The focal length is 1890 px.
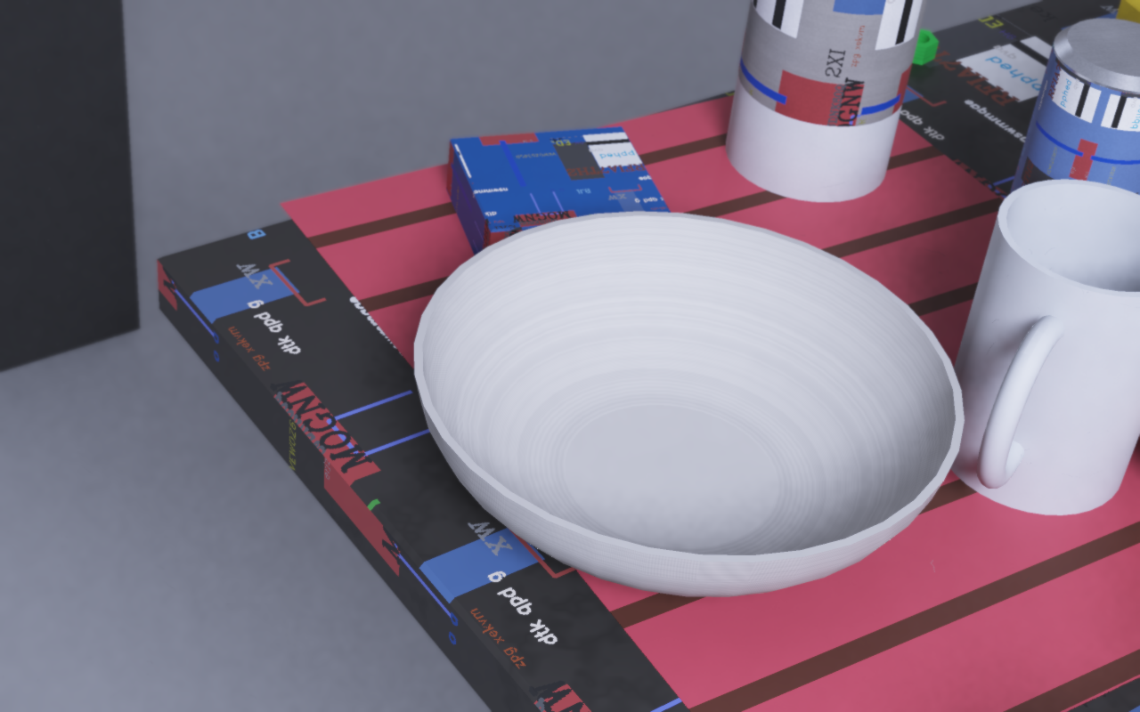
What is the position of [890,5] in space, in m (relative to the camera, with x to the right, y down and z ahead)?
(0.135, -0.148, 0.800)

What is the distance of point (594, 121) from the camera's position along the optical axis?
2.58 metres

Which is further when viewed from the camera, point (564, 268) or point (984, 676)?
point (564, 268)

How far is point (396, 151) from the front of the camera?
8.113ft

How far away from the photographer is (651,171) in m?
0.86

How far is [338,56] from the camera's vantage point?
2.65 meters

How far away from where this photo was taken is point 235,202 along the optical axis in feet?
7.70

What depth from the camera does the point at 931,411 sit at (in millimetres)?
681

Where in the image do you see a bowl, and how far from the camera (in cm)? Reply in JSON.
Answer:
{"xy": [686, 400], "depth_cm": 72.9}

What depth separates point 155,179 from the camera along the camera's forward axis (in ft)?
7.77

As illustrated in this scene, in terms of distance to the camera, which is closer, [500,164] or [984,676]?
[984,676]

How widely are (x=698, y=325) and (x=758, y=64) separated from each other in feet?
0.50

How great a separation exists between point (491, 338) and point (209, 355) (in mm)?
126

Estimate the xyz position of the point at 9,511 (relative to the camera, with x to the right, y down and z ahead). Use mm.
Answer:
(-559, 155, 1886)

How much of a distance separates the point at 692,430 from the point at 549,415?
54 millimetres

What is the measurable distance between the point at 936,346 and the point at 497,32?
6.974ft

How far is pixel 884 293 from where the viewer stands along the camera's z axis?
2.336 feet

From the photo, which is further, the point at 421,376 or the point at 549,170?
the point at 549,170
